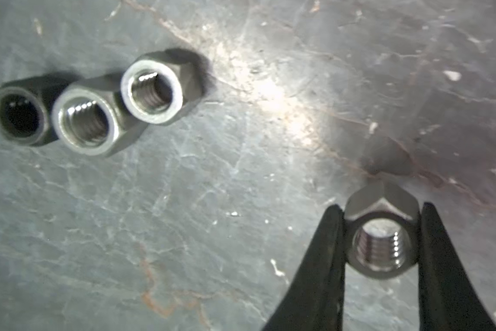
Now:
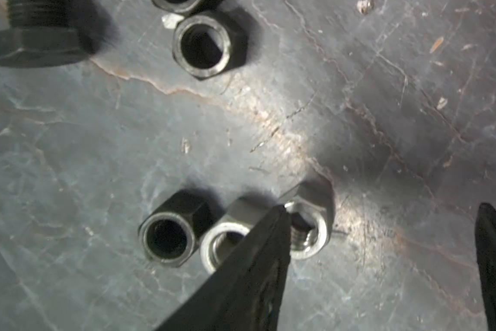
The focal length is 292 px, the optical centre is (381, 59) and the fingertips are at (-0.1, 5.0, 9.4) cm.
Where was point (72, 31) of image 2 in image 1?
out of view
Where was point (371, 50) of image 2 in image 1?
out of view
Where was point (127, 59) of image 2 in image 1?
out of view
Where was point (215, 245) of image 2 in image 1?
[71, 118]
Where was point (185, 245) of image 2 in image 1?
[38, 122]
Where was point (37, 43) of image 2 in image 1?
out of view
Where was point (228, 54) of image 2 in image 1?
out of view
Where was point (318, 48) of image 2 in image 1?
out of view
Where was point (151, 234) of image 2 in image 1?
[3, 112]
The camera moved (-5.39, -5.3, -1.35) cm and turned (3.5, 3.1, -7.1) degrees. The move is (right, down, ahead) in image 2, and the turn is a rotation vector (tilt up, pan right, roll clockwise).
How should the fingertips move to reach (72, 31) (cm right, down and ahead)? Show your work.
Match in image 1: out of view, so can't triangulate
Depth ≈ 9.9 cm
Right of the camera = (x − centre x) × depth / focal length = (72 − 381) × 9.9 / 292 = -10.5 cm
Down from the camera = (y − centre y) × depth / focal length = (31 − 59) × 9.9 / 292 = -0.9 cm
From the fingertips = (right, down, depth) − fingertips = (-10.5, -0.9, 9.9) − (-0.1, 5.0, 9.4) = (-10.4, -5.9, 0.5) cm
Between the fingers? no
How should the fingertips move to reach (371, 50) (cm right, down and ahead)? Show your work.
Match in image 1: out of view, so can't triangulate
Depth ≈ 11.2 cm
Right of the camera = (x − centre x) × depth / focal length = (371 − 381) × 11.2 / 292 = -0.4 cm
Down from the camera = (y − centre y) × depth / focal length = (50 − 59) × 11.2 / 292 = -0.3 cm
From the fingertips = (right, down, depth) − fingertips = (-0.4, -0.3, 11.2) − (-0.1, 5.0, 9.4) = (-0.3, -5.3, 1.8) cm
Between the fingers? no
